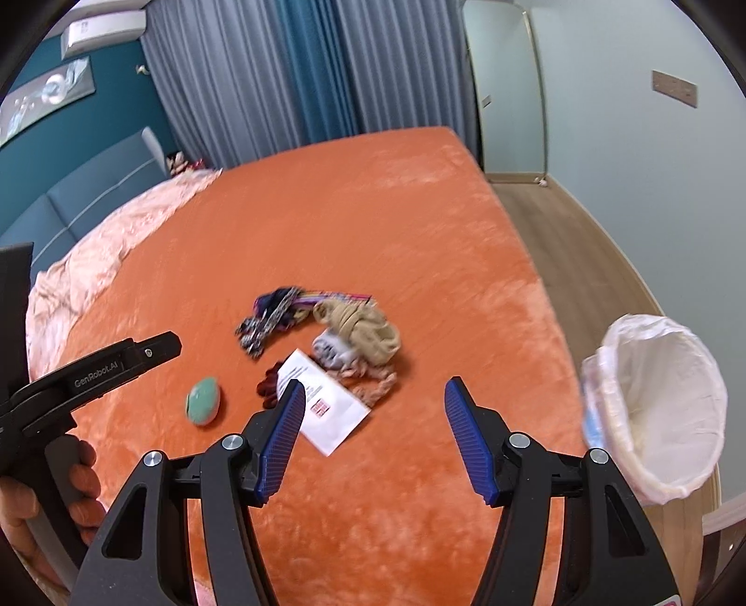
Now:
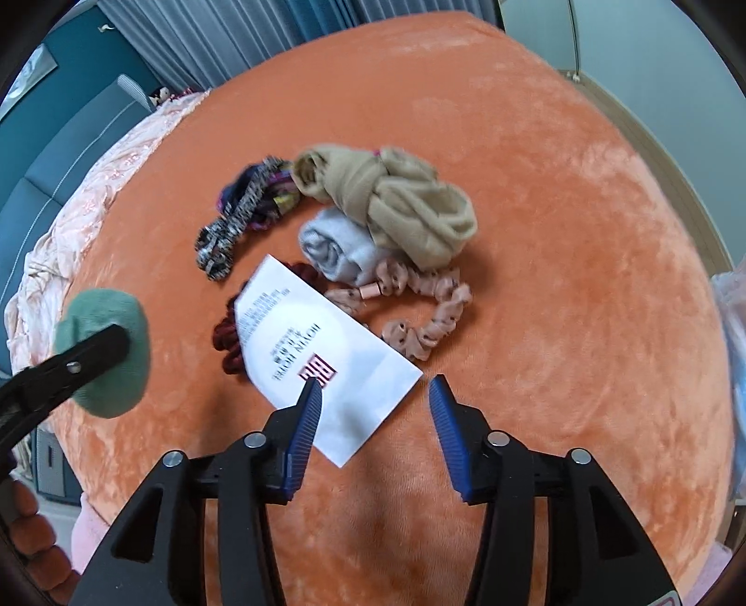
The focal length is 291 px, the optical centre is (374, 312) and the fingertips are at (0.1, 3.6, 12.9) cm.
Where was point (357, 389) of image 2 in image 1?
[337, 416]
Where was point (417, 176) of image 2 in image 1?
[374, 320]
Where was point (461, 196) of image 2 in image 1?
[394, 330]
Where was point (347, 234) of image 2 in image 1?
[339, 345]
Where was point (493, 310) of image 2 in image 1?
[408, 385]
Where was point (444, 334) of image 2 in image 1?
[381, 395]
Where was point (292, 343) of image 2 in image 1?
[309, 394]
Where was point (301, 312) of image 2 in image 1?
[314, 379]
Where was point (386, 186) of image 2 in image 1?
[359, 325]
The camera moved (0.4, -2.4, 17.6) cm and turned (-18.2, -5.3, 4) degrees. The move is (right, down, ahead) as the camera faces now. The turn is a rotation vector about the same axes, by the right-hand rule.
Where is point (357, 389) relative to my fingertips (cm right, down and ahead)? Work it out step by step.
In image 1: (337, 416)
Lens distortion: too large to triangulate
Depth ≈ 14.3 cm
Right of the camera = (x − centre x) × depth ÷ focal length = (357 − 374) × 14.3 ÷ 291 = -0.8 cm
Down from the camera = (y − centre y) × depth ÷ focal length = (389 − 312) × 14.3 ÷ 291 = 3.8 cm
Offset = (right, down, depth) − fingertips = (-0.8, 3.8, 14.3) − (0.1, 3.6, 12.9) = (-0.9, 0.2, 1.4) cm
Between the fingers? maybe
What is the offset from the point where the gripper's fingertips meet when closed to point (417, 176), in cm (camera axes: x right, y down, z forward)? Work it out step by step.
In image 1: (374, 320)
Lens distortion: too large to triangulate
Depth ≈ 14.1 cm
Right of the camera ≈ 2.3 cm
Down from the camera ≈ -7.3 cm
Offset = (right, down, depth) − fingertips = (2.3, -7.3, 14.1) − (0.1, 3.6, 12.9) = (2.2, -10.9, 1.2) cm
Between the fingers? no
